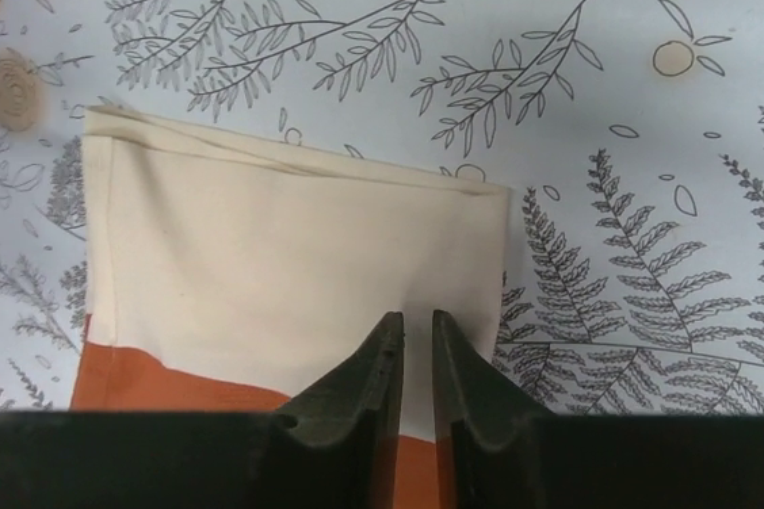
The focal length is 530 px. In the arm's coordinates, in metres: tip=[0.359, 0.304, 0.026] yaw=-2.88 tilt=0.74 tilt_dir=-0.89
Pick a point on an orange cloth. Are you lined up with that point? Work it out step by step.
Orange cloth: at (118, 378)
Where the gripper would land if lowered straight down: (425, 317)
Offset right in the image ≈ -0.116 m
Offset up in the image ≈ -0.035 m
Image right, in the arm's axes = (cos(yaw), sin(yaw)) = (cos(-2.88), sin(-2.88)) = (-0.966, -0.259)
Image up, in the arm's axes = (-sin(yaw), cos(yaw)) = (0.259, -0.966)
Move = offset right × image right + offset up × image up = -0.116 × (-0.966, -0.259) + (-0.035) × (0.259, -0.966) = (0.103, 0.064) m
Target = tip + move = (0.359, 0.304) + (0.103, 0.064) = (0.462, 0.368) m
Distance to move = √(0.103² + 0.064²) = 0.121 m
Lined up (within 0.02 m)? 0.121 ≥ 0.02, so no
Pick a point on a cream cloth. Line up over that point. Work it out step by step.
Cream cloth: at (248, 256)
Where the gripper would land if lowered straight down: (425, 317)
Offset right in the image ≈ -0.058 m
Offset up in the image ≈ 0.014 m
Image right, in the arm's axes = (cos(yaw), sin(yaw)) = (cos(-2.88), sin(-2.88)) = (-0.966, -0.259)
Image up, in the arm's axes = (-sin(yaw), cos(yaw)) = (0.259, -0.966)
Move = offset right × image right + offset up × image up = -0.058 × (-0.966, -0.259) + 0.014 × (0.259, -0.966) = (0.060, 0.001) m
Target = tip + move = (0.359, 0.304) + (0.060, 0.001) = (0.419, 0.305) m
Distance to move = √(0.060² + 0.001²) = 0.060 m
Lined up to begin with (within 0.02 m)? 0.060 ≥ 0.02, so no
